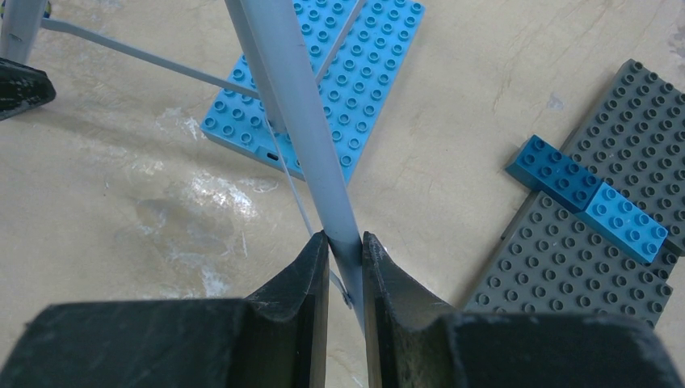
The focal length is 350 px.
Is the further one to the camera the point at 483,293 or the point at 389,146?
the point at 389,146

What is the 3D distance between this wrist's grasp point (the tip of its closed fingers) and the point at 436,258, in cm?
15.8

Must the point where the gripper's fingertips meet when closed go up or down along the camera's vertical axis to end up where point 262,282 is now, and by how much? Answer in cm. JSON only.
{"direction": "down", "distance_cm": 3.9}

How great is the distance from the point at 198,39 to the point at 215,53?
0.02 m

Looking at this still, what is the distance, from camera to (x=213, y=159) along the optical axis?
11.54 inches

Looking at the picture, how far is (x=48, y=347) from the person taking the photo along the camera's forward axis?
3.2cm

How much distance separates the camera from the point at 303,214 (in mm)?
285

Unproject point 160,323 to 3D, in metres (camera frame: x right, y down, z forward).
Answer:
(-0.018, 0.012, 0.033)

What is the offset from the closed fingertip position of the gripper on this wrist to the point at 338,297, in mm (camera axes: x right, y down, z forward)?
(-6, 51, 127)

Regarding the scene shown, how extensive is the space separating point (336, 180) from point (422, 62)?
0.816 feet

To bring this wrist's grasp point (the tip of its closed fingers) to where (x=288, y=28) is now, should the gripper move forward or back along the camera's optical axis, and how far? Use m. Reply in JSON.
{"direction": "back", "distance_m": 0.055}

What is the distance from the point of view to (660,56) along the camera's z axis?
345 mm

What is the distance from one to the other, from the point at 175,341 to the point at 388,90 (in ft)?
0.95

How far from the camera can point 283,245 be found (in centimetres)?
28.1

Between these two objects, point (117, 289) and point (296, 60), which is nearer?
point (296, 60)

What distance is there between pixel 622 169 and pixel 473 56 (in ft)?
0.53

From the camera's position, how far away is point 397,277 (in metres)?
0.10

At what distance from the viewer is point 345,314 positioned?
272mm

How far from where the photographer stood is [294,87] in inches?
3.96

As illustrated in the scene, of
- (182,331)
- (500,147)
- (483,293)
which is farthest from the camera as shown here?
(500,147)

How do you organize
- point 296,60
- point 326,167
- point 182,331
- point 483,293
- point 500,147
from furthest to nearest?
point 500,147 → point 483,293 → point 326,167 → point 296,60 → point 182,331

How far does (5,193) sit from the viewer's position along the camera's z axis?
27.6 cm

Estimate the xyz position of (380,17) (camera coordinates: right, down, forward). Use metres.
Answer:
(0.028, -0.162, 0.311)

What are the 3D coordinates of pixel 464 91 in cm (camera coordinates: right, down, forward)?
(10.7, -9.9, 32.2)

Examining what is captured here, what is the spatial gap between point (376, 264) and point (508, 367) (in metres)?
0.07

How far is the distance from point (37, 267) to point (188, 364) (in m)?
0.33
